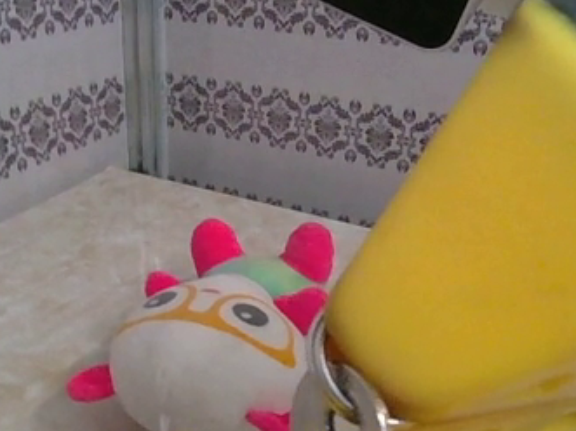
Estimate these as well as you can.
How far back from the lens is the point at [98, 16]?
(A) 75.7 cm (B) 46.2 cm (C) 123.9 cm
A
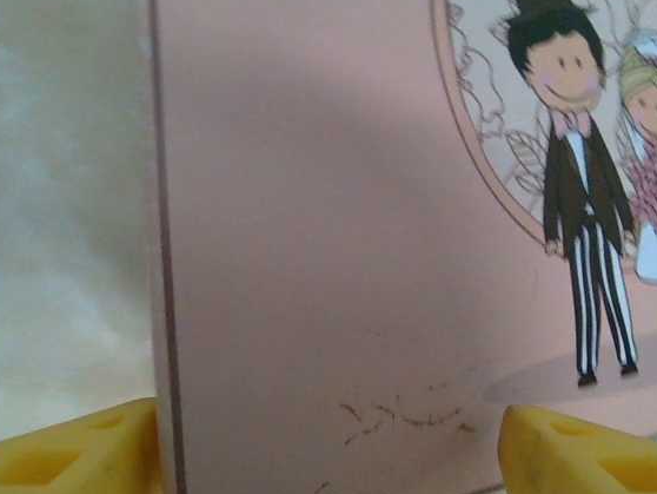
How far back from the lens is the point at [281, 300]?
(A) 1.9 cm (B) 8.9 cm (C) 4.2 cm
B
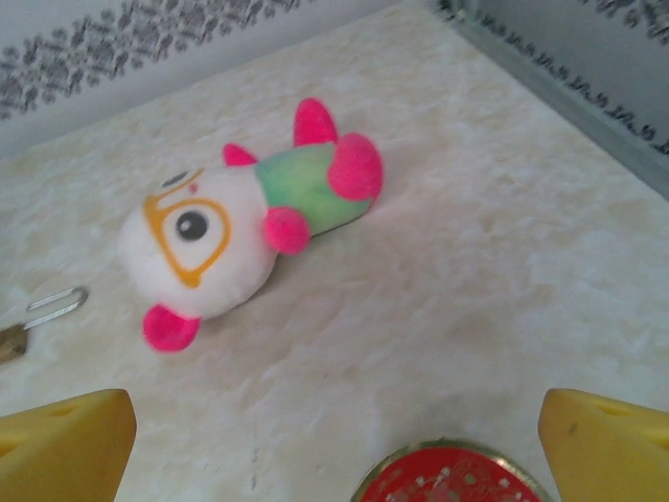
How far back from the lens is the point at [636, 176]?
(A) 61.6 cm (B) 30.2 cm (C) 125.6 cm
B
